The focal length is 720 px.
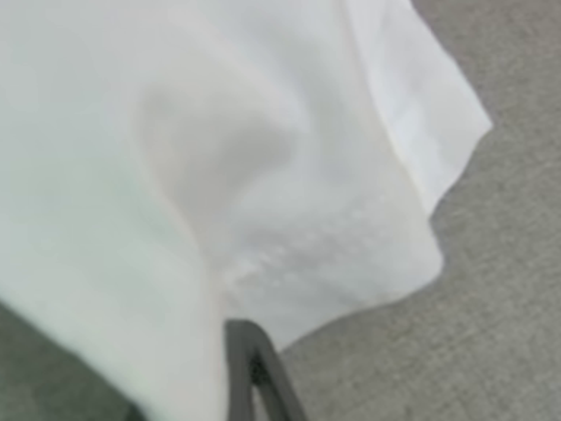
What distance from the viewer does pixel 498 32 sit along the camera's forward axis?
0.203 metres

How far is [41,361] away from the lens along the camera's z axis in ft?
0.328

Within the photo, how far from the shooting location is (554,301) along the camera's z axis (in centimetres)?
15.9

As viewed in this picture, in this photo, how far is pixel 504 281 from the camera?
0.507 ft

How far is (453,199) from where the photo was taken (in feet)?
0.525

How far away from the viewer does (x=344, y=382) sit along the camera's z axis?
12.3 centimetres

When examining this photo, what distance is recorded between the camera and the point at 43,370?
99mm

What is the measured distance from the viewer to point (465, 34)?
194 millimetres

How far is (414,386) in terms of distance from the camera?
13.0 cm
